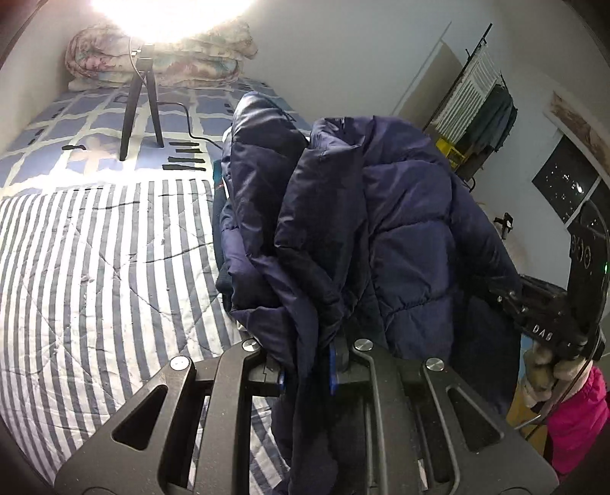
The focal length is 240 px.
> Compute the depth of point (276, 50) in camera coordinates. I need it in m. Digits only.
0.974
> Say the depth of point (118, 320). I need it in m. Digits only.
0.176
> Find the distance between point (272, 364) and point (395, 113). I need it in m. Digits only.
2.058
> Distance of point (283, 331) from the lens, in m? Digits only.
0.080
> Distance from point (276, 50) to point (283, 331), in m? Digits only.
1.414
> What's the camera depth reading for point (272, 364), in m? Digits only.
0.074
